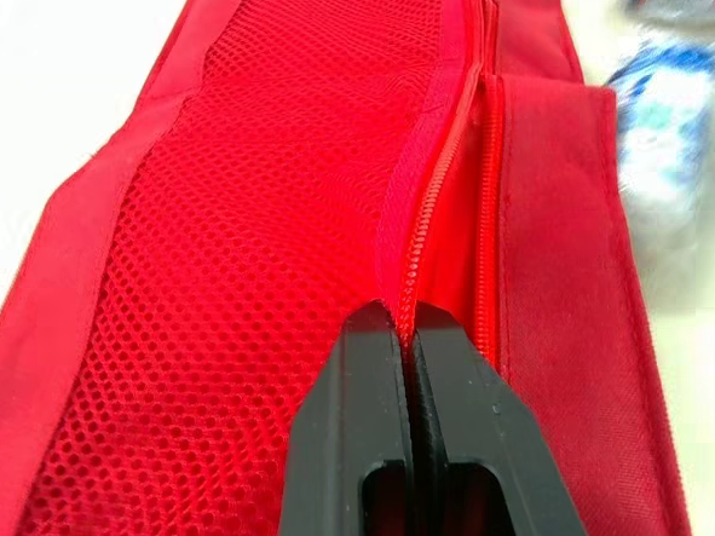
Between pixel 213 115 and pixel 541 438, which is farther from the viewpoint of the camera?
pixel 213 115

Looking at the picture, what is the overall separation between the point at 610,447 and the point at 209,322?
100 mm

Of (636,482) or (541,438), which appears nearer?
(541,438)

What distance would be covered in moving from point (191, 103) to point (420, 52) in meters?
0.085

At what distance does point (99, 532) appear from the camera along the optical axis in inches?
4.10

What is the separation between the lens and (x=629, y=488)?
103 millimetres

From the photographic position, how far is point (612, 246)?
134mm

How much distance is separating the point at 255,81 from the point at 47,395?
0.123 meters

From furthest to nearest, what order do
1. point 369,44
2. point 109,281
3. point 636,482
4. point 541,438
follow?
point 369,44 → point 109,281 → point 636,482 → point 541,438

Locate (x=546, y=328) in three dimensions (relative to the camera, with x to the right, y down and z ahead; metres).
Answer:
(0.048, 0.015, 0.121)

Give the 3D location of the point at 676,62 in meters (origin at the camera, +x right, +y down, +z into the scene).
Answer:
(0.118, -0.076, 0.174)

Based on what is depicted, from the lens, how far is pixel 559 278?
128 millimetres

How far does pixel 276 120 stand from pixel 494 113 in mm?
71

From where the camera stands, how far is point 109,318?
128 mm

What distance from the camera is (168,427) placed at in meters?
0.111

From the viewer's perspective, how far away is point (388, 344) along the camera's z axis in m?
0.074

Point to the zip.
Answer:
(443,160)

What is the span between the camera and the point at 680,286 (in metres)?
0.139
